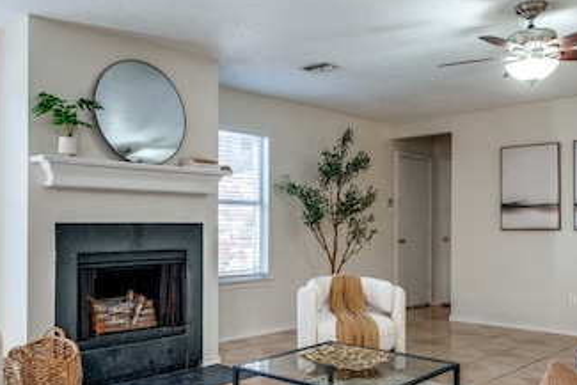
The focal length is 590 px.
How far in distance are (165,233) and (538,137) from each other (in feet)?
13.7

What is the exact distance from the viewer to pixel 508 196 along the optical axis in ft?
21.7

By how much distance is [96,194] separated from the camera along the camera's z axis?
13.2 feet

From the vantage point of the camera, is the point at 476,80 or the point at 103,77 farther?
the point at 476,80

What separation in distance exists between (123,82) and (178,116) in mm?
488

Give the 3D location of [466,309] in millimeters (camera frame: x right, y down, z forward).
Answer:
(2047, 1366, 6876)

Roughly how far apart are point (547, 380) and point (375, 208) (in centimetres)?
600

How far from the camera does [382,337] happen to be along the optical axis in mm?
3891

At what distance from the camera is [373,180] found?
24.2 feet

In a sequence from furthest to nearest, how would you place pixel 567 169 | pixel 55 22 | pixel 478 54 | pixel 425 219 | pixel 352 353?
1. pixel 425 219
2. pixel 567 169
3. pixel 478 54
4. pixel 55 22
5. pixel 352 353

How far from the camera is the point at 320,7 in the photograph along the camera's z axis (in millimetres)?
3692

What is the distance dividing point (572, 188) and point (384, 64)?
2.63 meters

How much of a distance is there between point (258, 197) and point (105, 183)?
89.2 inches

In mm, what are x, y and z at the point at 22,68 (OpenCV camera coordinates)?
(-1729, -801, 3823)

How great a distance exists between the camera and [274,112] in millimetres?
6178

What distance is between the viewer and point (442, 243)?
832 cm

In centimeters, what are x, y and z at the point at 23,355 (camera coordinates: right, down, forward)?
(-146, 90, 315)

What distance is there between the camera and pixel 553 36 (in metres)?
3.68

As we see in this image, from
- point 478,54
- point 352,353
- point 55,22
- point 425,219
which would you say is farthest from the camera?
point 425,219

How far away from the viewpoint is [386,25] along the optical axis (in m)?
4.02

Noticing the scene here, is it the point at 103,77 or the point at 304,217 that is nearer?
the point at 103,77

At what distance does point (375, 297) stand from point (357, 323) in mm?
535

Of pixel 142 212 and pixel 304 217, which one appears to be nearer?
pixel 142 212
